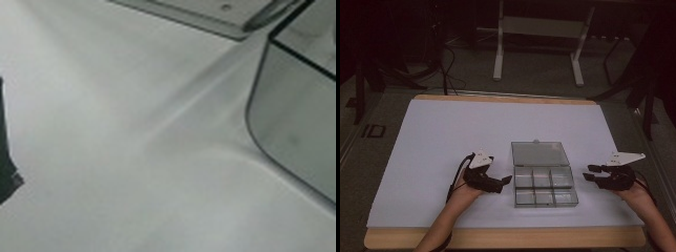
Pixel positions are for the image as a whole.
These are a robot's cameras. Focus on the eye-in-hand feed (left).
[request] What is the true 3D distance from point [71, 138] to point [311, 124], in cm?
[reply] 7 cm
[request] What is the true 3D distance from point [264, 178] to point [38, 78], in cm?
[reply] 8 cm
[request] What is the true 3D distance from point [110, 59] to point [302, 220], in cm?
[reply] 8 cm
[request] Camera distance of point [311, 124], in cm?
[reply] 14 cm
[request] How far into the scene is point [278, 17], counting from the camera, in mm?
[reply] 137 mm
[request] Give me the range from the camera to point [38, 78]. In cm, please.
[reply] 17 cm
